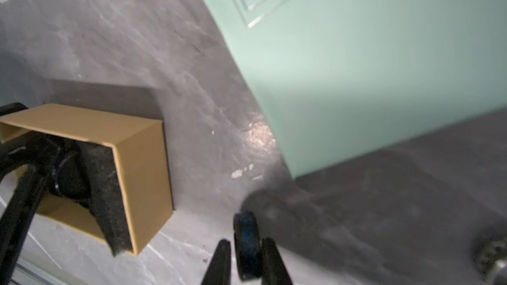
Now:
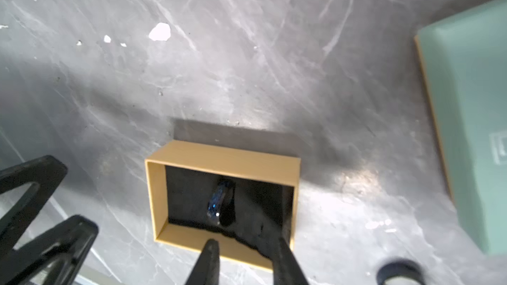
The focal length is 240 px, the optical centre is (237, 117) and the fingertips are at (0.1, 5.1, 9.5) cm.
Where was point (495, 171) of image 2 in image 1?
[249, 42]
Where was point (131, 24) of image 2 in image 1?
out of view
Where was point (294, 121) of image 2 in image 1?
[129, 59]
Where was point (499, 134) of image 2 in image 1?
out of view
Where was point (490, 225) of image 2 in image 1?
[279, 137]
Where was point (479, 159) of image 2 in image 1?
[226, 30]
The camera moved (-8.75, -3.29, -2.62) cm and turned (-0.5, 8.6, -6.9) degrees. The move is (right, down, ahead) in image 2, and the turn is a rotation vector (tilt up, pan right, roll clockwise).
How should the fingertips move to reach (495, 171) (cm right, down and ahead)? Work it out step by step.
Match in image 1: (249, 42)
Lens distortion: small
With the camera's turn undone = (249, 42) rotated by (0.5, -8.6, 6.9) degrees = (222, 39)
Shift in x = 222 - 495 = -273 px
Pixels from centre = 222 - 237 = -15 px
Depth = (focal length · move right - pixels from centre · move ahead) / shift = (240 · (-8.75) - (-15) · (-2.62)) / (-273) = (-2100 - 39.3) / (-273) = -2139.3 / (-273) = 7.8 cm
Right of the camera = (x - centre x) · depth / focal length = (495 - 237) · 7.8 / 240 = 8.4 cm
Down from the camera = (y - centre y) · depth / focal length = (171 - 117) · 7.8 / 240 = 1.8 cm
Offset = (right, down, depth) - fingertips = (8.4, 1.8, 7.8) - (0.1, 5.1, 9.5) = (8.3, -3.3, -1.7) cm
Between the fingers? no
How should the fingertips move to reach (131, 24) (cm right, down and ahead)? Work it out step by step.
Match in image 1: out of view, so can't triangulate
Depth ≈ 13.3 cm
Right of the camera ≈ -5.9 cm
Down from the camera ≈ -4.8 cm
Offset = (right, down, depth) - fingertips = (-5.9, -4.8, 13.3) - (0.1, 5.1, 9.5) = (-6.0, -9.9, 3.8) cm
Between the fingers? no
